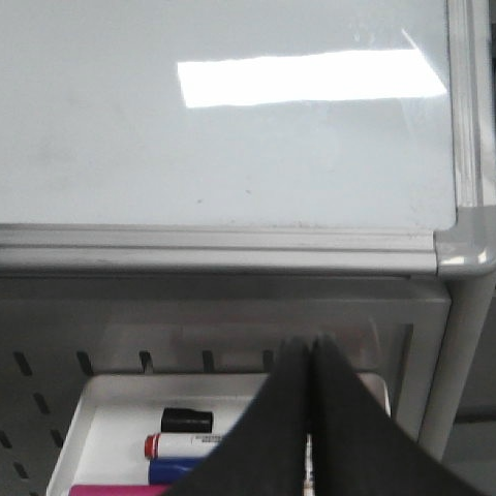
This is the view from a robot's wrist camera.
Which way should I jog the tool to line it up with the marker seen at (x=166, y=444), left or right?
Left for the marker seen at (x=166, y=444).
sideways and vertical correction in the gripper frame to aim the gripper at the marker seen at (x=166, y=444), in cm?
You'd move 9.0 cm left and 16.2 cm down.
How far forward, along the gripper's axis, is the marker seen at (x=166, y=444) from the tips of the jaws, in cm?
Estimated 15.5 cm.
